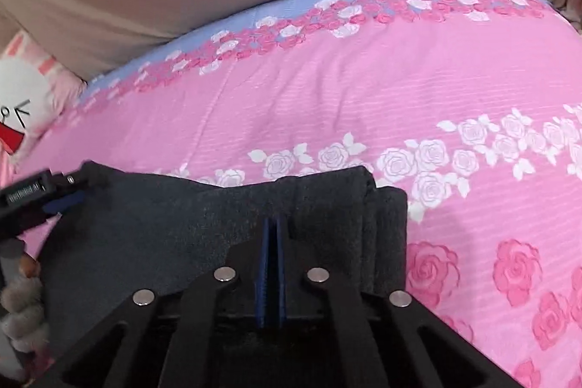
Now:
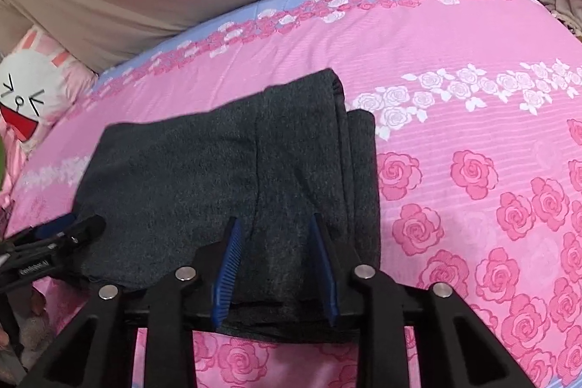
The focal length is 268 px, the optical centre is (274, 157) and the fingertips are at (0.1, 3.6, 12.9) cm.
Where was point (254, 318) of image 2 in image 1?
out of view
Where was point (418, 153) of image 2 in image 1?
[457, 244]
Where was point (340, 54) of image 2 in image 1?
[356, 85]
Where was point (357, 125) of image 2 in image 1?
[385, 214]
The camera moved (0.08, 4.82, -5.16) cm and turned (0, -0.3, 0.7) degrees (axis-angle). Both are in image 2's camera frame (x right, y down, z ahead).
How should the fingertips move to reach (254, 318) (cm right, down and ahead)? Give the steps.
Match in image 1: out of view, so can't triangulate
Depth by eye ≈ 12.1 cm
Right of the camera ≈ -1.0 cm
Down from the camera ≈ 8.4 cm
From the fingertips = (right, down, depth) - fingertips = (-1.0, 8.4, 12.1) - (0.1, 3.6, 12.9) = (-1.1, 4.8, -0.8) cm
Would closing now pinch that exact spot? no
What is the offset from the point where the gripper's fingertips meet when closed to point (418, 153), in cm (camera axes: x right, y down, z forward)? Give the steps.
Match in image 1: (457, 244)
Lens distortion: too large to triangulate
Depth by eye ≈ 16.3 cm
Right of the camera ≈ 9.8 cm
Down from the camera ≈ -0.3 cm
From the fingertips = (right, down, depth) - fingertips = (9.8, -0.3, 16.3) - (0.1, 3.6, 12.9) = (9.7, -3.9, 3.4) cm
Would closing now pinch that exact spot? no
